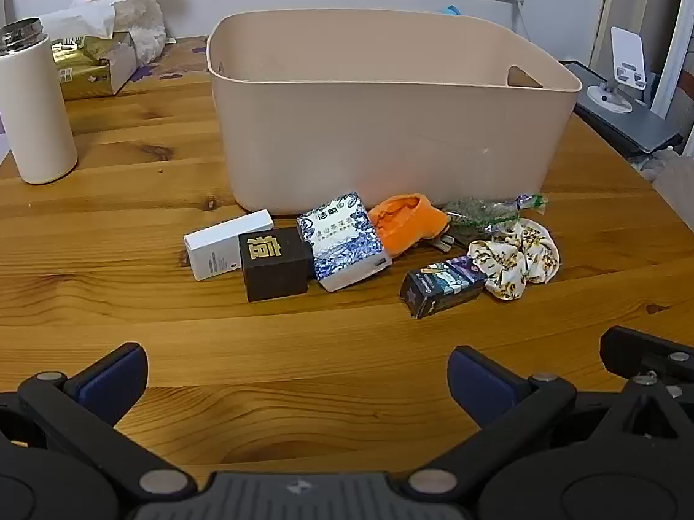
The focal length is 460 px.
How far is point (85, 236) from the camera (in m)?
0.336
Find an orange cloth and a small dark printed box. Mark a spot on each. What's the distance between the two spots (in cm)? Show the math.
Orange cloth: at (409, 218), depth ≈ 30.2 cm
Small dark printed box: at (276, 257), depth ≈ 27.6 cm
Gap across the image ≈ 9.1 cm
Depth gap = 30.2 - 27.6 = 2.6 cm
Total distance = √(gap across the image² + depth gap²) = √(9.1² + 2.6²) = 9.5 cm
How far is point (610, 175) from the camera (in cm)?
41.9
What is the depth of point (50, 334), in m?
0.263
